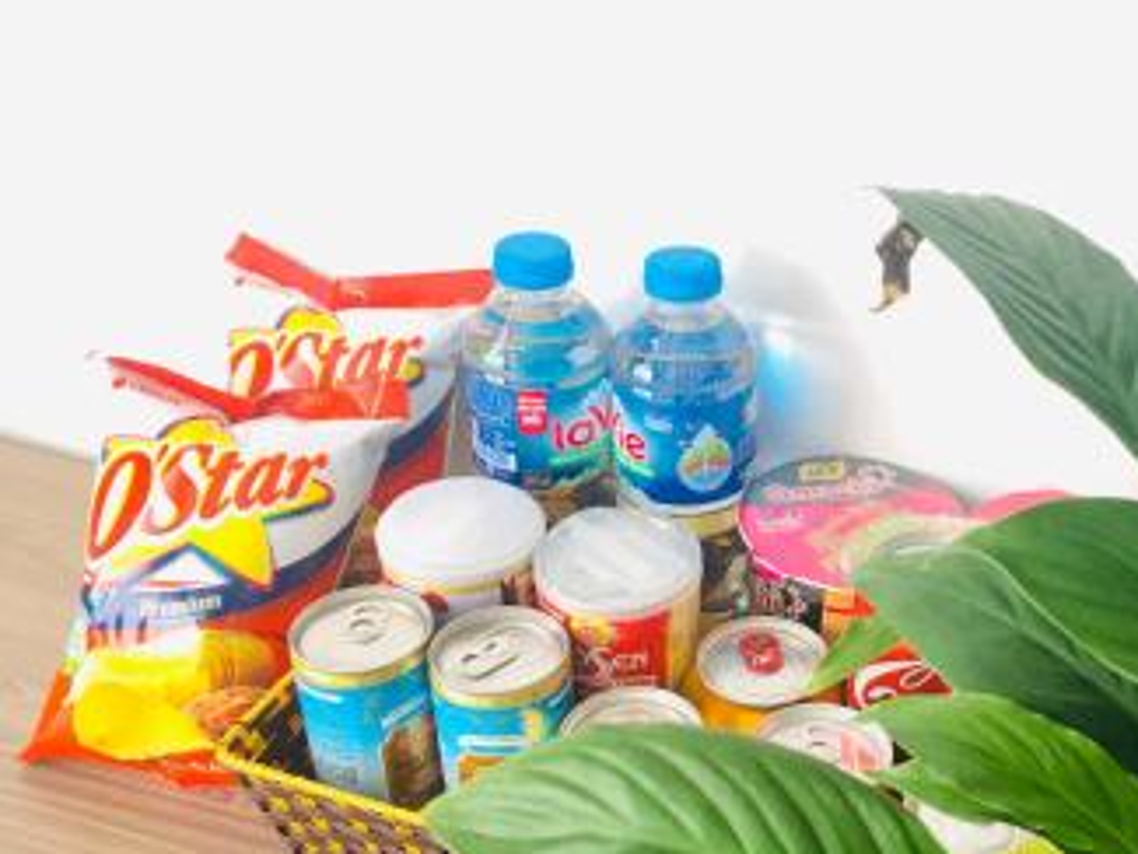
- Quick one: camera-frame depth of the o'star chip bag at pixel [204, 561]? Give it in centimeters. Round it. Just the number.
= 99
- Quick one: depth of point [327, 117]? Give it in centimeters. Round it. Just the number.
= 109
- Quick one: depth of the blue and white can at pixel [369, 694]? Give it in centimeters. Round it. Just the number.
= 95
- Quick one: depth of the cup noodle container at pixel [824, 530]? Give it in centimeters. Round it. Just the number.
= 104
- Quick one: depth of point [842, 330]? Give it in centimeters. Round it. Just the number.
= 108
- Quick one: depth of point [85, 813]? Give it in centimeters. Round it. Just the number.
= 100
